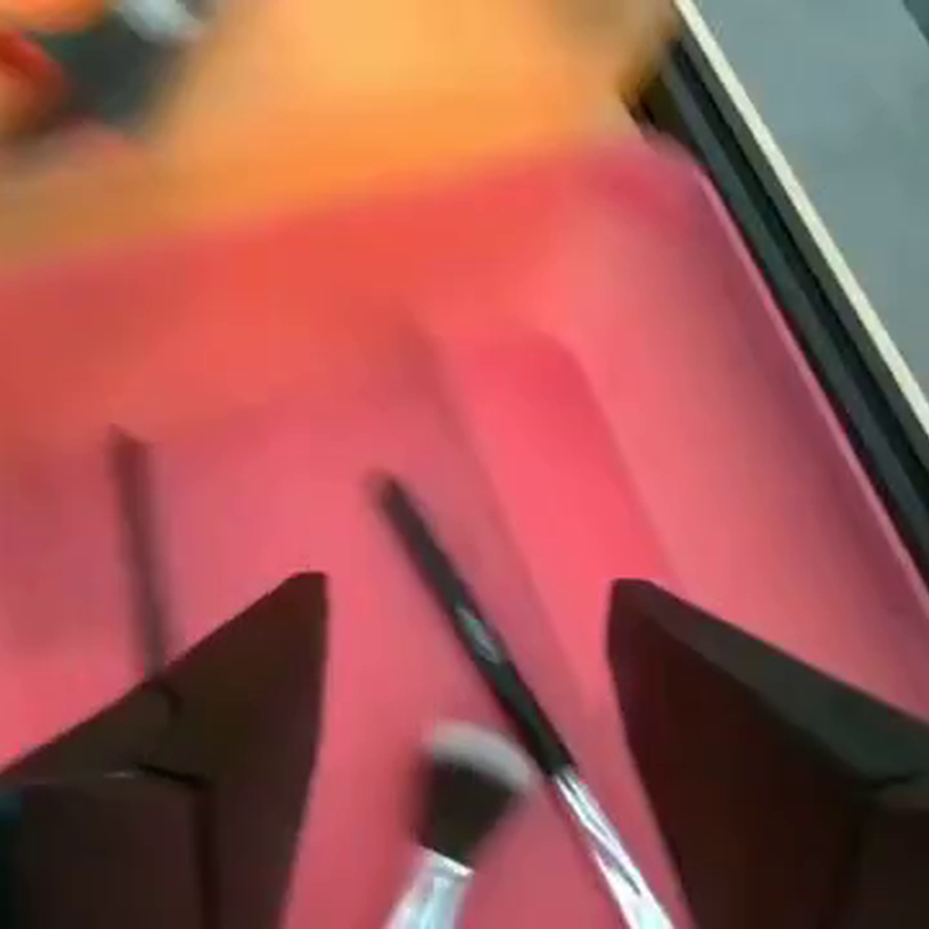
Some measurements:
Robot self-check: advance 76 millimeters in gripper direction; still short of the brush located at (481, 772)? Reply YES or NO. NO
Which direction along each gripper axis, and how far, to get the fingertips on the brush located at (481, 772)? 10 millimeters to the right, 77 millimeters down, 59 millimeters forward
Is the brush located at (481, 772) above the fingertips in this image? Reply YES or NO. NO
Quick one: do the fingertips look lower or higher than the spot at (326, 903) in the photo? higher
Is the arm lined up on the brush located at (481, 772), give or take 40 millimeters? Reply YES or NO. NO
